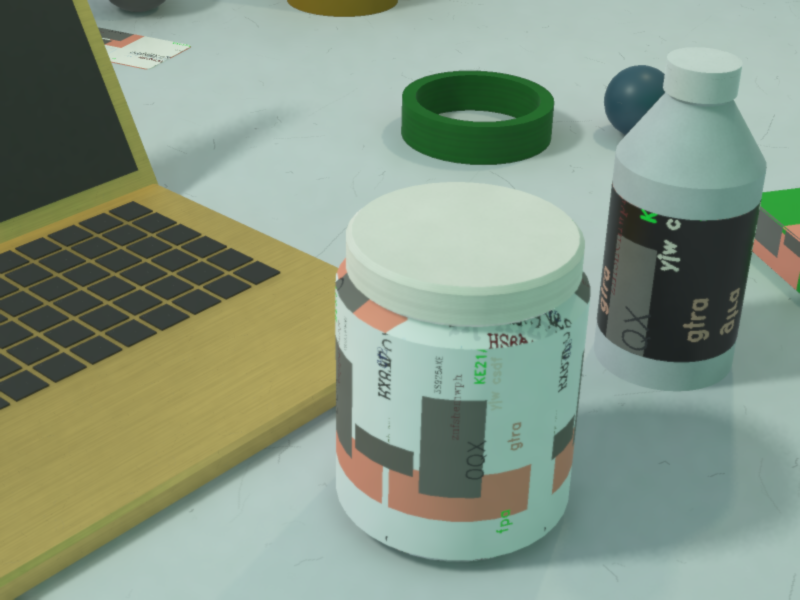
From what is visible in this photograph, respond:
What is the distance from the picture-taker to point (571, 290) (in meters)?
0.444

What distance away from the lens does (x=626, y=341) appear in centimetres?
57.8

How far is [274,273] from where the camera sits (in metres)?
0.637

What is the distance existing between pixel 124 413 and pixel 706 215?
0.248m

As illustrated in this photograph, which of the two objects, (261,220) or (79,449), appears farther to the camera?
(261,220)

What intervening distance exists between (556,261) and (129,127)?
0.348 meters

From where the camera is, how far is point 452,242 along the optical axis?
0.449 m

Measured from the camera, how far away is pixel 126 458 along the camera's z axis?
510 mm

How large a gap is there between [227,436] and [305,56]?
1.533 ft

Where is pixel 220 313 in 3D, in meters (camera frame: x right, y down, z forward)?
(-0.082, 0.006, 0.605)

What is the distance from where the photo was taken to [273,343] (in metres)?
0.584

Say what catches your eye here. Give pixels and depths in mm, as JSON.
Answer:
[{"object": "ball", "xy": [632, 95], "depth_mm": 795}, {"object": "card", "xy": [139, 49], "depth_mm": 936}]

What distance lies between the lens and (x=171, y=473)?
50.3 centimetres

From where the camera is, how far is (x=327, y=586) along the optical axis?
46.9 cm

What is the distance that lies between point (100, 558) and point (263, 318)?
6.16 inches

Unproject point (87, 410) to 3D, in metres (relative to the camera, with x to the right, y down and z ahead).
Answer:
(-0.126, 0.045, 0.537)

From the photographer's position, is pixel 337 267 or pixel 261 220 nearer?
pixel 337 267

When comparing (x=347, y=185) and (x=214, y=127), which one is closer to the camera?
(x=347, y=185)
